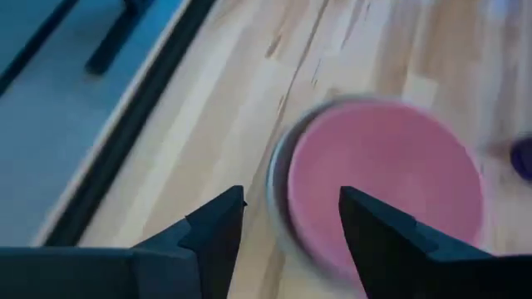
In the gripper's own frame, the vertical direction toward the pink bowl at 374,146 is down.
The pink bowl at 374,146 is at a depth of 25.0 cm.
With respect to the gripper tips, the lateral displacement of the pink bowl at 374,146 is 8.8 cm to the right.
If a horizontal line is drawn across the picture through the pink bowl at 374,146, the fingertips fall below it.
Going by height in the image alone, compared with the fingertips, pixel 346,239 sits lower.
